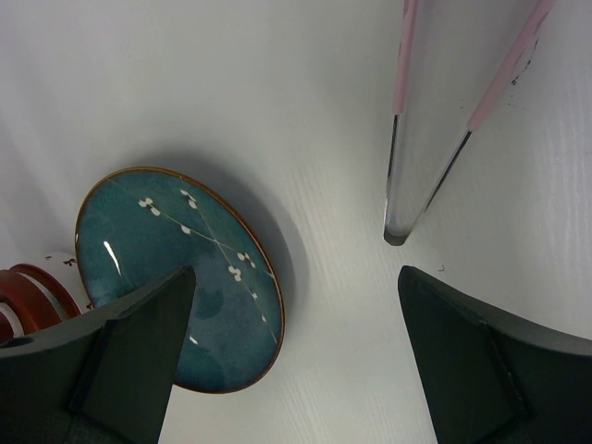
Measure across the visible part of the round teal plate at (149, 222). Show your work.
Real size ~ 20.7 cm
Edge pixels: (93, 188), (272, 362)
Size in pixels = sqrt((272 - 93)**2 + (362 - 188)**2) = 250 px
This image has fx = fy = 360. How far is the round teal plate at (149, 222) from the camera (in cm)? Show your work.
Depth = focal length * real size / size in pixels = 360 * 20.7 / 250 = 29.8 cm
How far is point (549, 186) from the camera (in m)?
0.204
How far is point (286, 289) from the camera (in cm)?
29.7
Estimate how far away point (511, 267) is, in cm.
22.6
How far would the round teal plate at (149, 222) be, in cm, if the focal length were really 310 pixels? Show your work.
Depth = focal length * real size / size in pixels = 310 * 20.7 / 250 = 25.7 cm
